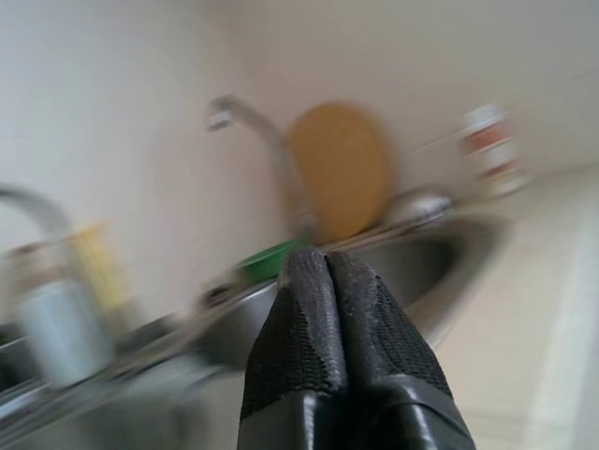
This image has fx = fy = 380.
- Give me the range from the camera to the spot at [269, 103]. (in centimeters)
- 88.7 centimeters
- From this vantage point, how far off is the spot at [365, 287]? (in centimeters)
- 7.6 centimeters
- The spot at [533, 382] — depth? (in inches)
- 6.7 inches
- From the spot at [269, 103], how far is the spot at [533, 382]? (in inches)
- 32.2 inches
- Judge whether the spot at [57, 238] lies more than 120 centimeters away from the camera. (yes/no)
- No
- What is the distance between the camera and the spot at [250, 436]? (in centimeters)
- 6.3 centimeters
